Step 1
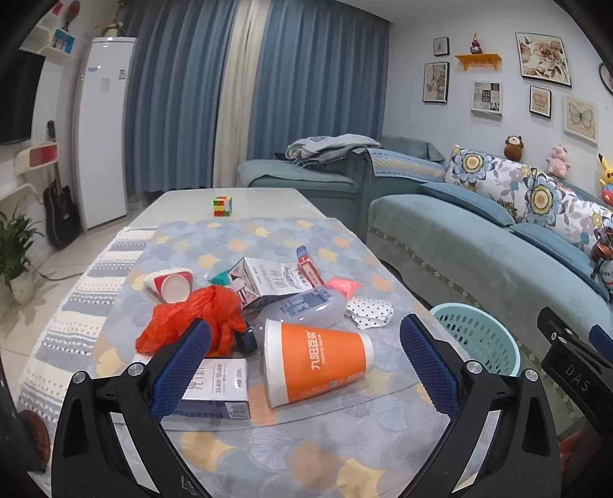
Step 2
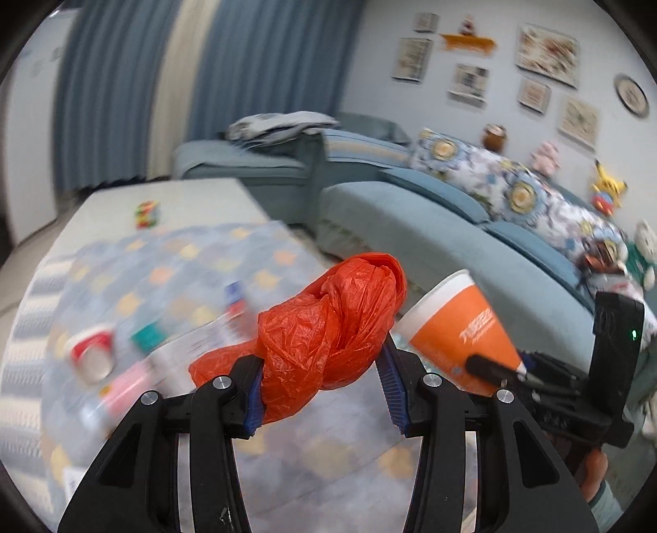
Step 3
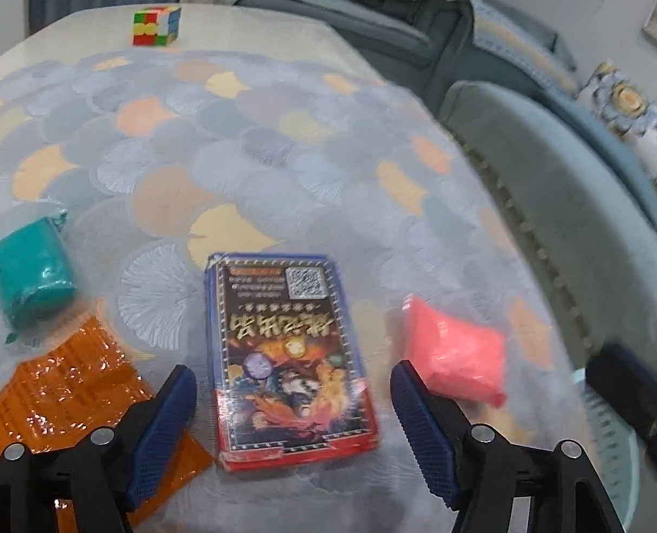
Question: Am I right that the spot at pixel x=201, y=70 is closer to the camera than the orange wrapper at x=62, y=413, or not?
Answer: No.

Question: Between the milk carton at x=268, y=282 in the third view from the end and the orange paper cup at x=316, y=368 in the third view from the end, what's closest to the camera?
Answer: The orange paper cup.

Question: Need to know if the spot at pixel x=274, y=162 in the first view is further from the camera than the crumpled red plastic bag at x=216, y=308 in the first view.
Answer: Yes.

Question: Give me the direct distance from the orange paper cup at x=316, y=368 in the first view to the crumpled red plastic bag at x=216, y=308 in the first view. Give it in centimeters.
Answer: 11.6 cm.

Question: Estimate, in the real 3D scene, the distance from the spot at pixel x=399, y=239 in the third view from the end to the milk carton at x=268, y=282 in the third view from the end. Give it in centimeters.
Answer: 102.7 cm.

